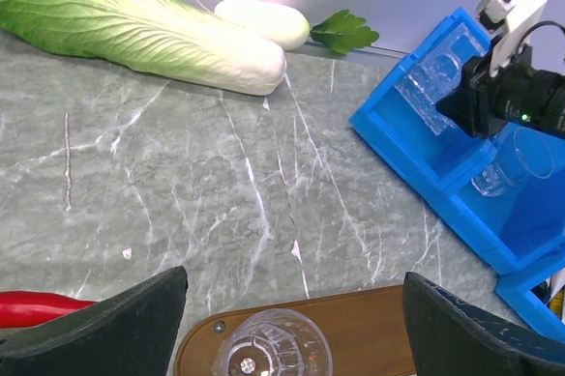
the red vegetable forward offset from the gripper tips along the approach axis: 2.2 cm
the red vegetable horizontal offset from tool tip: left 16.1 cm
